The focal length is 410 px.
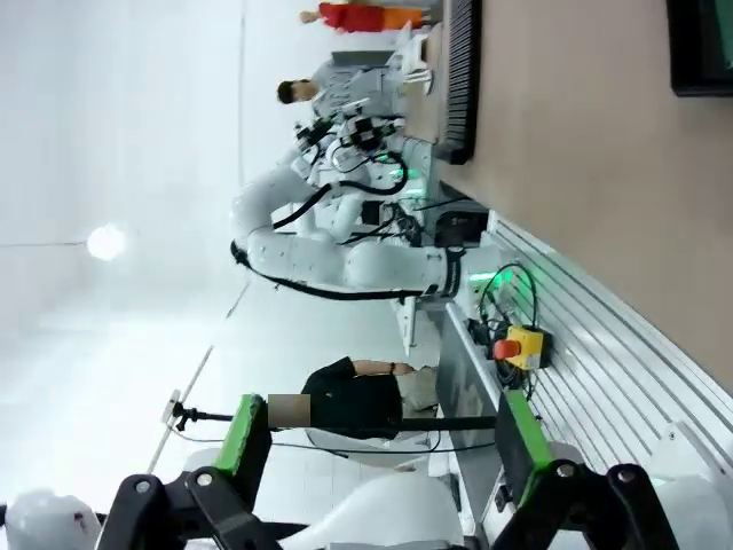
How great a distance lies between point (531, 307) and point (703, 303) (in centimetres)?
62.7

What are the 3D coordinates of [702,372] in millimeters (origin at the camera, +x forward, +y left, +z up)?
(360, -392, -105)

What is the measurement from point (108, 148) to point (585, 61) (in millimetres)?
5656

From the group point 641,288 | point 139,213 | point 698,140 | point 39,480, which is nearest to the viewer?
point 698,140

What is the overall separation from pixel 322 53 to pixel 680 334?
203.30 inches

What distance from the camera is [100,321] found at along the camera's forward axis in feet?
14.479

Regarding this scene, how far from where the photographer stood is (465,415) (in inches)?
43.32

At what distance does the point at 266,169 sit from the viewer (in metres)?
5.012

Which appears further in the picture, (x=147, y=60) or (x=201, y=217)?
(x=201, y=217)

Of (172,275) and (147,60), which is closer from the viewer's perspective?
(147,60)

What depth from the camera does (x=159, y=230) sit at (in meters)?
5.077

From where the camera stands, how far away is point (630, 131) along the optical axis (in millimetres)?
319

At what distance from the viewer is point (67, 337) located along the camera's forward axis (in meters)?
4.025

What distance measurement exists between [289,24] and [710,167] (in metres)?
5.176

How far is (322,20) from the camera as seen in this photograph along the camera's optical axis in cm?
425.2

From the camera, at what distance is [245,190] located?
103.6 cm

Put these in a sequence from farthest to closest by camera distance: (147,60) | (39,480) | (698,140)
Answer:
(147,60)
(39,480)
(698,140)

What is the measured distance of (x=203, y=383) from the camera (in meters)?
3.628

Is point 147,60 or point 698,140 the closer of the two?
point 698,140

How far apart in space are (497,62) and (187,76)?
4.876 meters

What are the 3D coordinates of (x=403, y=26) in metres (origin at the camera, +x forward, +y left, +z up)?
(4.024, -0.403, 2.888)

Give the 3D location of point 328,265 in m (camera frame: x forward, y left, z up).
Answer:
(1.005, 0.098, 0.043)

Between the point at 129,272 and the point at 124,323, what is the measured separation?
1120 mm
